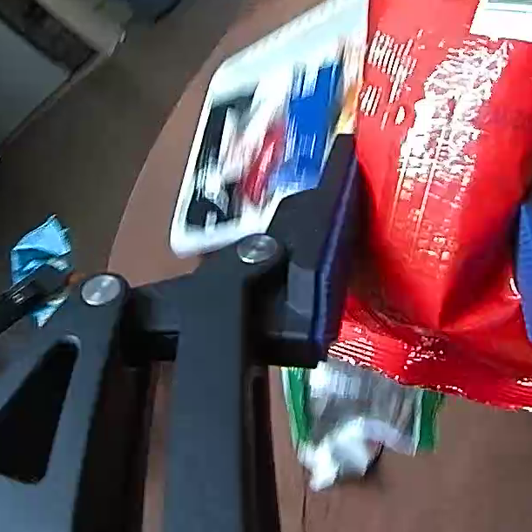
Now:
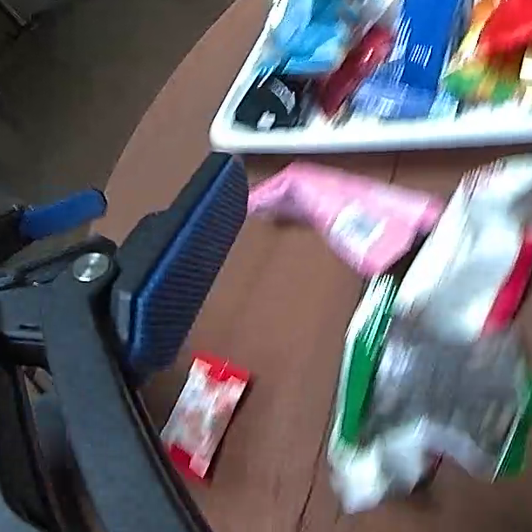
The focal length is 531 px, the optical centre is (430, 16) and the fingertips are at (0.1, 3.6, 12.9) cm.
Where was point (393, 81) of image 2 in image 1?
[293, 168]
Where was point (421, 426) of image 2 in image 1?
[358, 422]
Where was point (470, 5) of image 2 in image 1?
[340, 95]
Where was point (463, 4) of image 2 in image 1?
[334, 97]
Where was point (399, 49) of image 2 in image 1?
[291, 142]
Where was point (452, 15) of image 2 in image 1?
[325, 109]
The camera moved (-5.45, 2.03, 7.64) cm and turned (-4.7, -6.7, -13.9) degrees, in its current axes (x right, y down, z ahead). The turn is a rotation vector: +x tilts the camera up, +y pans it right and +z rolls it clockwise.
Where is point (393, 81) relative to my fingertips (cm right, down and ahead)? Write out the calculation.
Match in image 1: (293, 168)
Lens distortion: too large to triangulate
Depth by eye ~ 30.5 cm
Right of the camera = (x - centre x) * depth / focal length = (393 - 430) * 30.5 / 531 = -2.1 cm
Down from the camera = (y - centre y) * depth / focal length = (81 - 16) * 30.5 / 531 = 3.7 cm
From the fingertips = (right, down, depth) - fingertips = (-2.1, 3.7, 30.5) - (0.1, 3.6, 12.9) = (-2.2, 0.1, 17.6) cm
If I closed now, would that point be between the fingertips? no
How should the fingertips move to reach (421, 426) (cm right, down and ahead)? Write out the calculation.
Match in image 1: (358, 422)
Lens distortion: too large to triangulate
Depth by eye ~ 14.8 cm
Right of the camera ~ -0.3 cm
Down from the camera ~ 14.6 cm
From the fingertips = (right, down, depth) - fingertips = (-0.3, 14.6, 14.8) - (0.1, 3.6, 12.9) = (-0.4, 11.0, 1.9) cm
If I closed now, would that point be between the fingertips? no
